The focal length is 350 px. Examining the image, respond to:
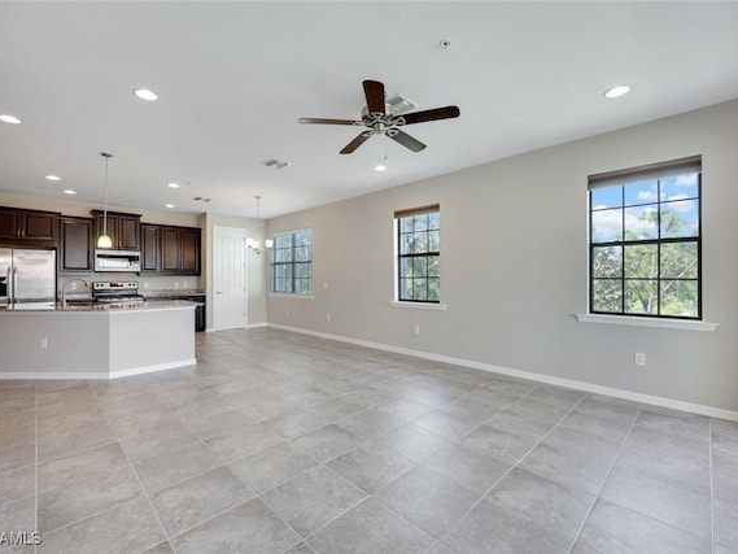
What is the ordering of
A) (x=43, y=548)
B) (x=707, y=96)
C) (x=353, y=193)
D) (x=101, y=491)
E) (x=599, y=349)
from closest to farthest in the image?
(x=43, y=548)
(x=101, y=491)
(x=707, y=96)
(x=599, y=349)
(x=353, y=193)

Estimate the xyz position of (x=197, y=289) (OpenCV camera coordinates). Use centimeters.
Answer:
(-403, 30, 826)

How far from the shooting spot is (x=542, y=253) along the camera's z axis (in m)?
4.17

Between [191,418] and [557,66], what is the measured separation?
13.4ft

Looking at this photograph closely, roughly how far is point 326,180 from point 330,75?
2896 millimetres

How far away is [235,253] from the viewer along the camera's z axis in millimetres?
8504

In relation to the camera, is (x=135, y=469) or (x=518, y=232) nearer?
(x=135, y=469)

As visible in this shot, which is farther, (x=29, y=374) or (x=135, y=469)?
(x=29, y=374)

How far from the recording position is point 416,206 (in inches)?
218

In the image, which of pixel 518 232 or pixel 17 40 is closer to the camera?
pixel 17 40

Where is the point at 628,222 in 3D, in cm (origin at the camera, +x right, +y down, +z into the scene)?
(269, -57, 367)

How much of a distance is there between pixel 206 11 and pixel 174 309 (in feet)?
13.1

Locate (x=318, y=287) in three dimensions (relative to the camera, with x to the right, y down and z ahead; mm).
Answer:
(-1071, 218, 7431)

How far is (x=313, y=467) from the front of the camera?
2.34 meters

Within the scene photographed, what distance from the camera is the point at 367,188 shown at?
6023 mm

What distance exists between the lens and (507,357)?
4487mm

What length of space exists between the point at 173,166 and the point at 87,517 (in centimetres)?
412

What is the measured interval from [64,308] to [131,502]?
144 inches

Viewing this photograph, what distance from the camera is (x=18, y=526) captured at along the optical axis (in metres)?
1.78

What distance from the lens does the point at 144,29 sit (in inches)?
83.1

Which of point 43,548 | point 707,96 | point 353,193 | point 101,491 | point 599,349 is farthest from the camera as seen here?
point 353,193

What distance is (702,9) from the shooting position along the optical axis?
202 centimetres

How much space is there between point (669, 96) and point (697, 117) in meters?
0.51
